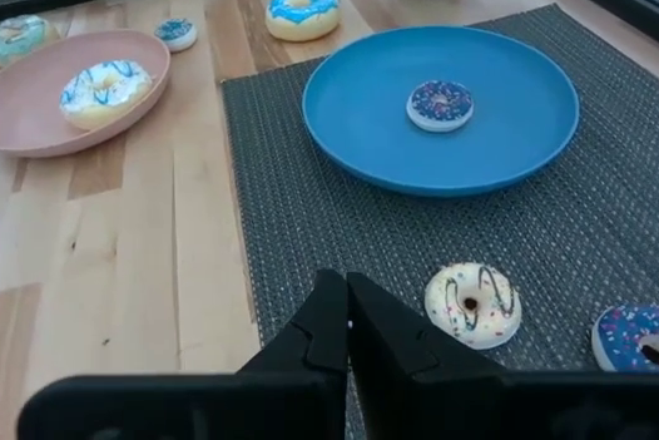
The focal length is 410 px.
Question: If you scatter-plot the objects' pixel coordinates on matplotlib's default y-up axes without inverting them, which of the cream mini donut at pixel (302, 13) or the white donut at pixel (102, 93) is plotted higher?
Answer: the white donut

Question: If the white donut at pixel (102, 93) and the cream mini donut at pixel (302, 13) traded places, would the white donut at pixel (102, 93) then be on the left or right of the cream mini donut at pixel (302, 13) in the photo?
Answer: right

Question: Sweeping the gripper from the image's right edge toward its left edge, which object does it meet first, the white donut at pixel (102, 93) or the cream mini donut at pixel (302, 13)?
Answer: the cream mini donut

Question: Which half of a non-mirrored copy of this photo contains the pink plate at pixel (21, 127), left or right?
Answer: left

